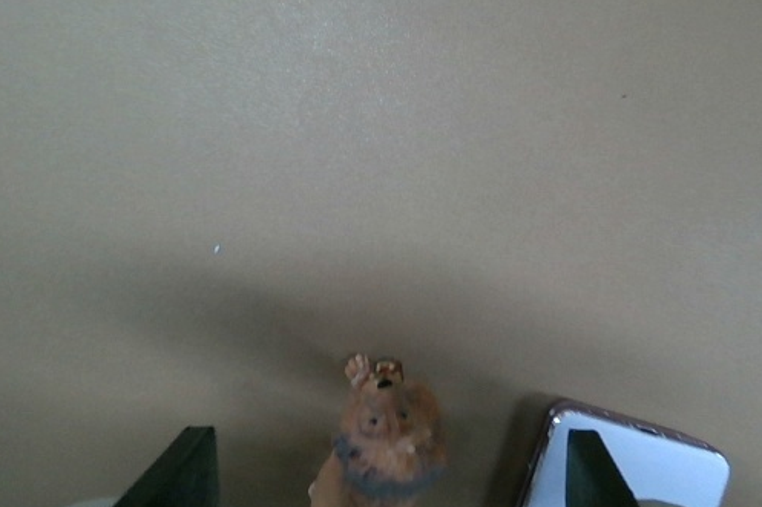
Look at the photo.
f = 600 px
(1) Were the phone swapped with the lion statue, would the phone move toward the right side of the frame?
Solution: no
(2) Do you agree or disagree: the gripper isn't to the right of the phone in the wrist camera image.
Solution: agree
